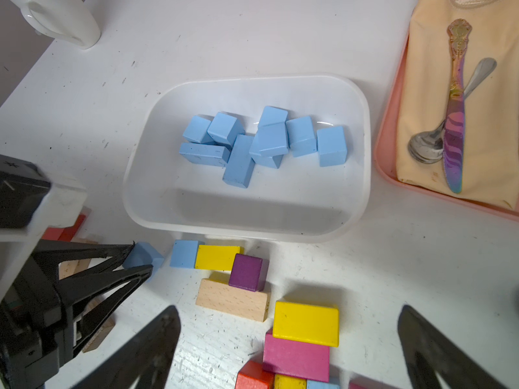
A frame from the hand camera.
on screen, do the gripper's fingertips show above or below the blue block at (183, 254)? Below.
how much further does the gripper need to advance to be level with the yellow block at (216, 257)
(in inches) 4.8 in.
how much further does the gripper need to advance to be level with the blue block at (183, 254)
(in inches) 5.1 in.
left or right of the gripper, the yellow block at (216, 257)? Left.
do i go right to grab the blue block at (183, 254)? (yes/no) No.
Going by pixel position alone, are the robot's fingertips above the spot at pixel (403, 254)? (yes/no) No.
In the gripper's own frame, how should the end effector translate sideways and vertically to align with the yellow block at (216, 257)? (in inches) Left: 3.2 in, down: 3.1 in.
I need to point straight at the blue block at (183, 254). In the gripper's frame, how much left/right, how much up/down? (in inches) Left: 4.8 in, down: 3.2 in.
